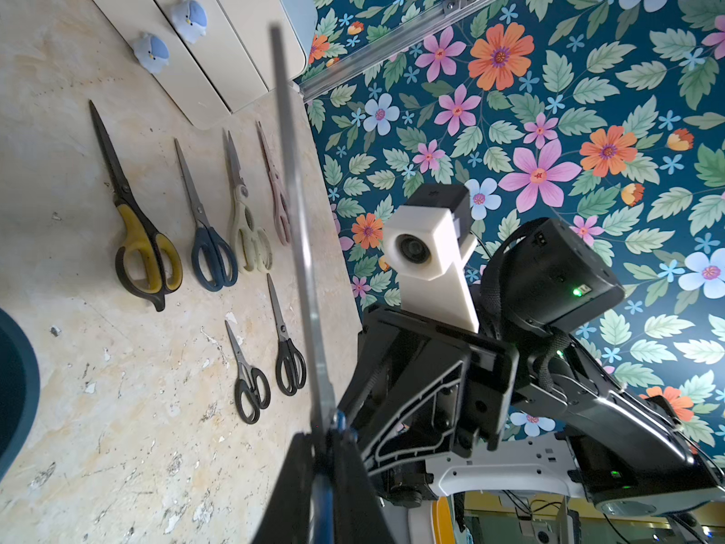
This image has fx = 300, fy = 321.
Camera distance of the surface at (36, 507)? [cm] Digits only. 16.1
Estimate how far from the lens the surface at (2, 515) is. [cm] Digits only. 14.8
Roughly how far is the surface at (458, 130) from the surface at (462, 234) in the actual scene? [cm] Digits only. 67.5
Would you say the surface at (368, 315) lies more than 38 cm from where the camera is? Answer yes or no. No
